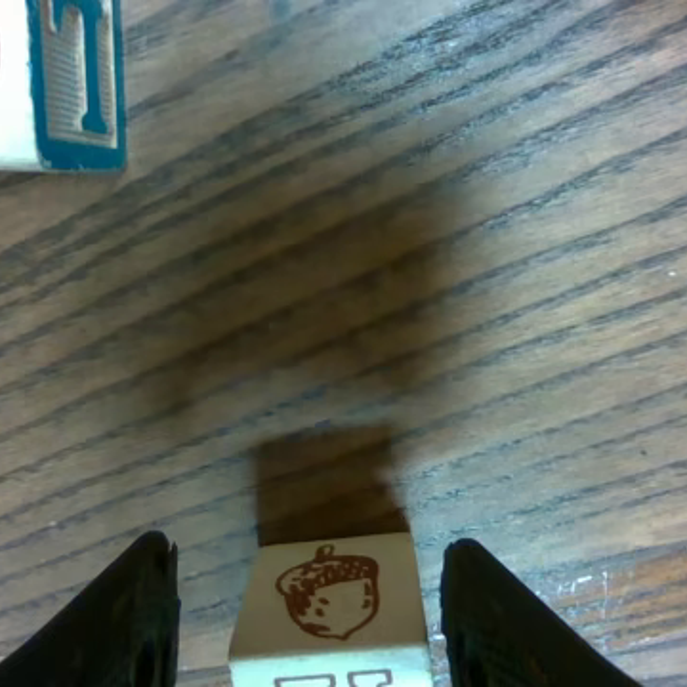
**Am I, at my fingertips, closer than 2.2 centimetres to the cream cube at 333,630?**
Yes.

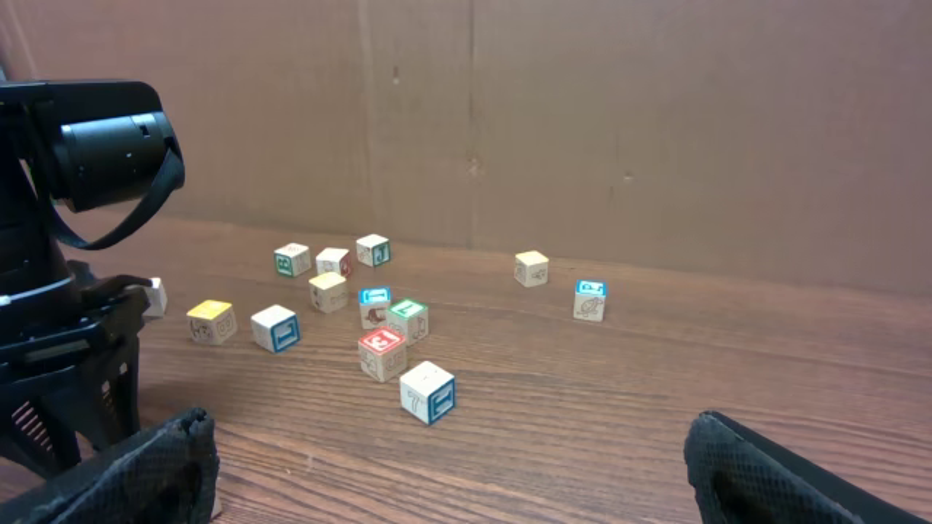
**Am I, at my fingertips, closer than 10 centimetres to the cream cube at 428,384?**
No.

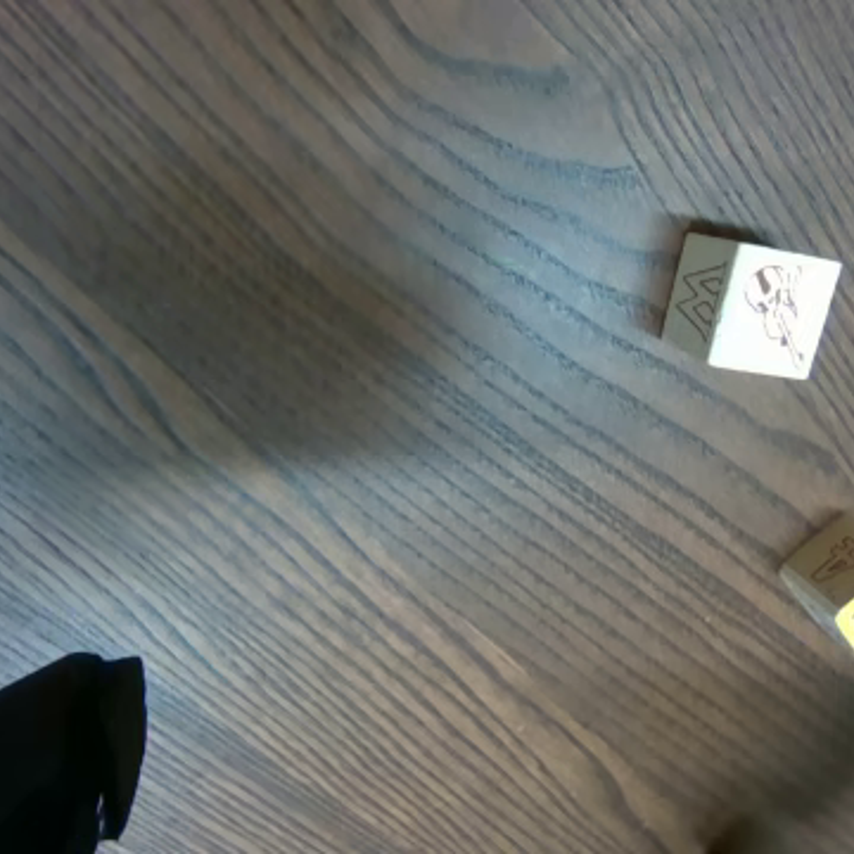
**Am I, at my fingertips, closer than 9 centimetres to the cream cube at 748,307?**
No.

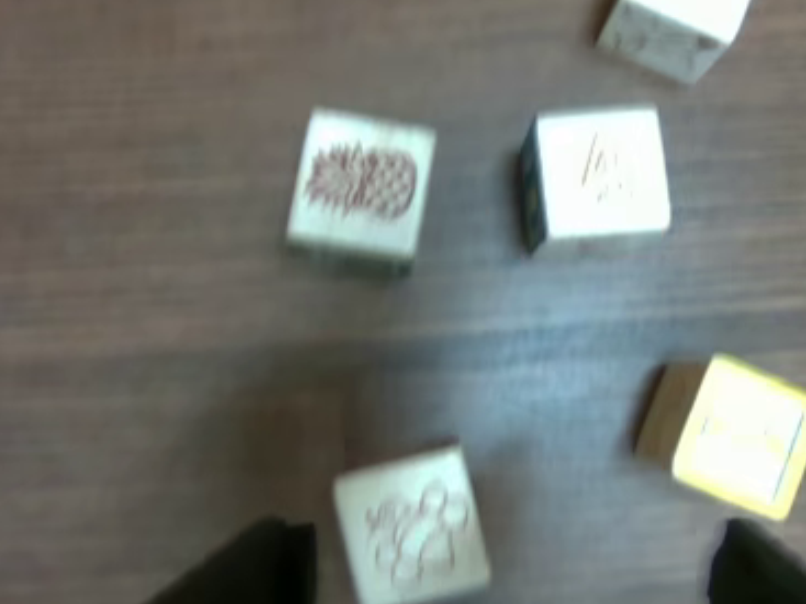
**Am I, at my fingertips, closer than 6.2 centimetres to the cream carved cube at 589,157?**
No.

